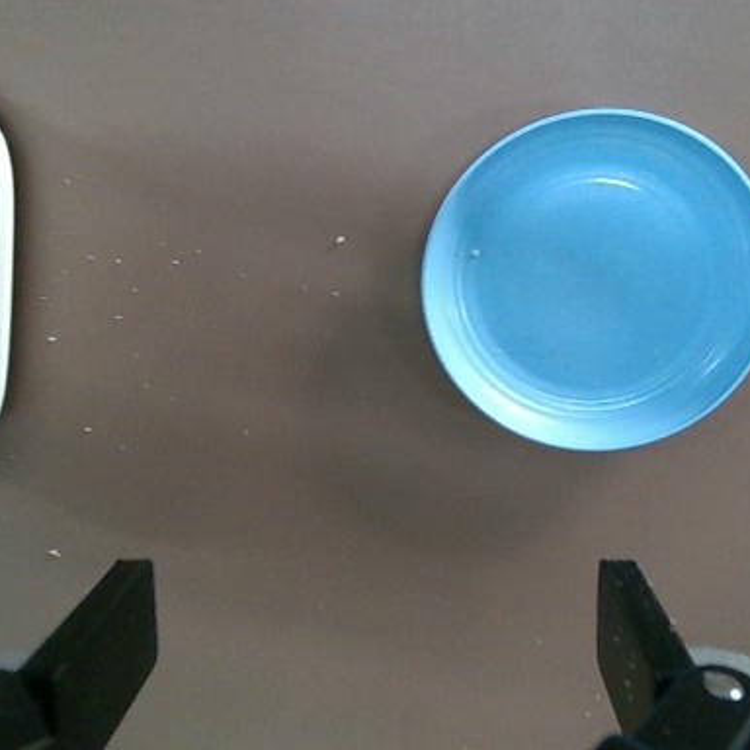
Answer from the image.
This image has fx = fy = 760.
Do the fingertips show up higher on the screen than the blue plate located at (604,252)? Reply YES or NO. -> NO.
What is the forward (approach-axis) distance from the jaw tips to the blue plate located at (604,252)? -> 279mm forward.
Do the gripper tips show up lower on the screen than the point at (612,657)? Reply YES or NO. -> NO.
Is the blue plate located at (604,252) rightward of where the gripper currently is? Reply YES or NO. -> YES
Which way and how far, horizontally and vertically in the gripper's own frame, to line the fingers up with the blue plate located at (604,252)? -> 113mm right / 59mm up.
